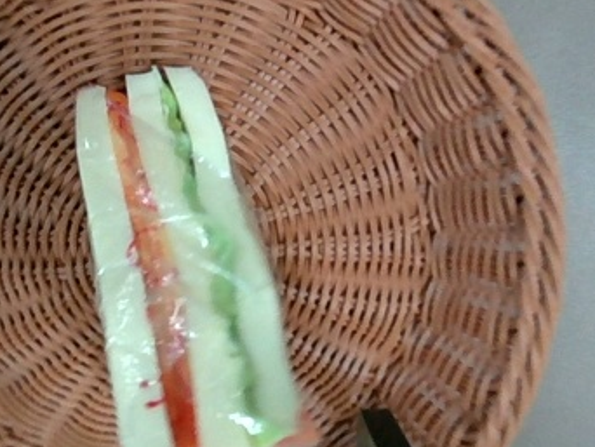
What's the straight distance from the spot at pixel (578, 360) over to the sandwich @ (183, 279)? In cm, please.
around 19.8 centimeters
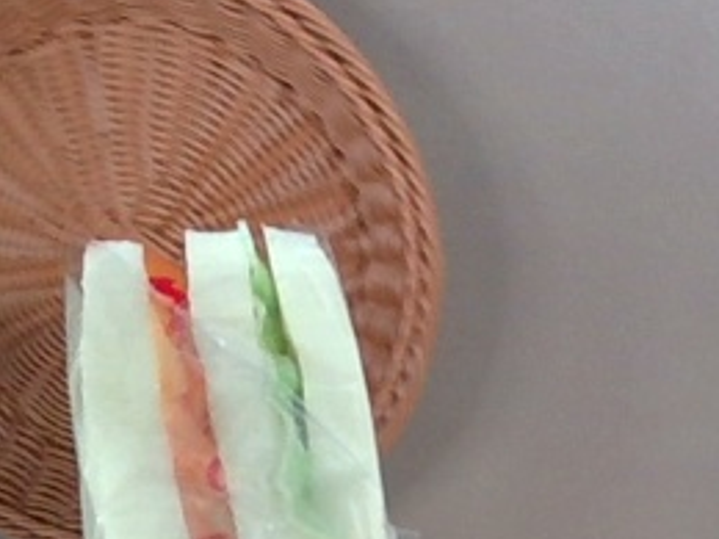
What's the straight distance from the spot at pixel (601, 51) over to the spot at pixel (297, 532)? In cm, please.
around 39.5 centimeters
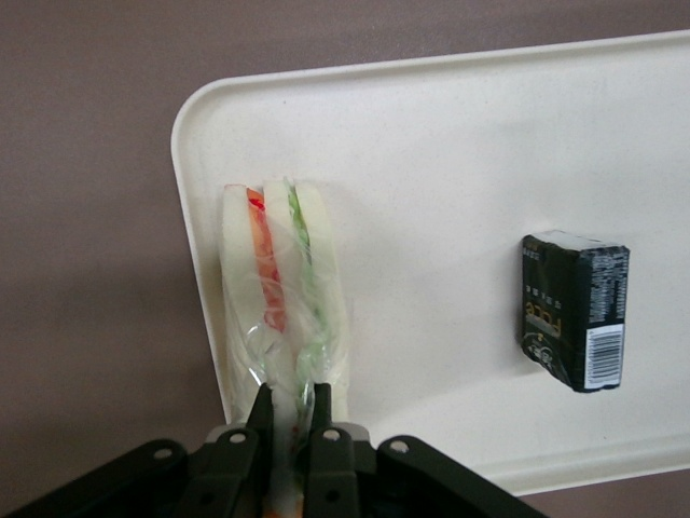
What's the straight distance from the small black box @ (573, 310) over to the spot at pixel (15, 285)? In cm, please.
around 29.3 centimeters
